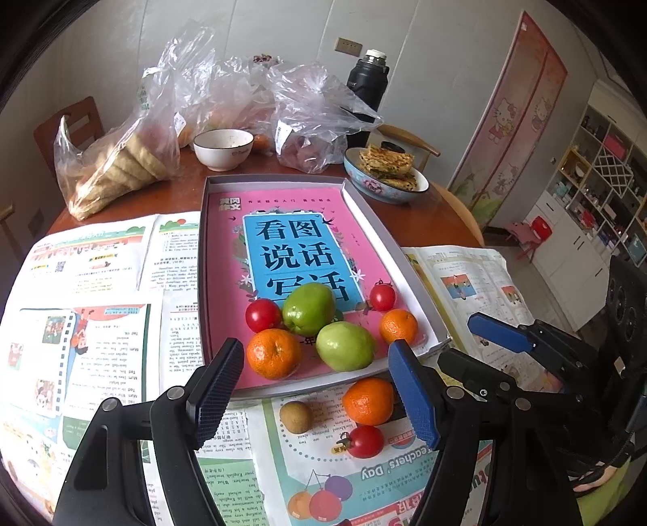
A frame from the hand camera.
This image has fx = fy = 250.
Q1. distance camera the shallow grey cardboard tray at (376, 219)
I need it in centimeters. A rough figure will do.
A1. 33 centimeters

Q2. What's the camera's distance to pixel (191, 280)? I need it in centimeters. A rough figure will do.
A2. 25 centimeters

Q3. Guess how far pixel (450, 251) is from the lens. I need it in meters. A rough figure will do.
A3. 0.39 meters

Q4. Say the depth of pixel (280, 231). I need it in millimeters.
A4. 315 millimeters

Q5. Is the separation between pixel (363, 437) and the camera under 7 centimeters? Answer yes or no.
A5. no

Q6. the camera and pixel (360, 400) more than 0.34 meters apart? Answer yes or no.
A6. no

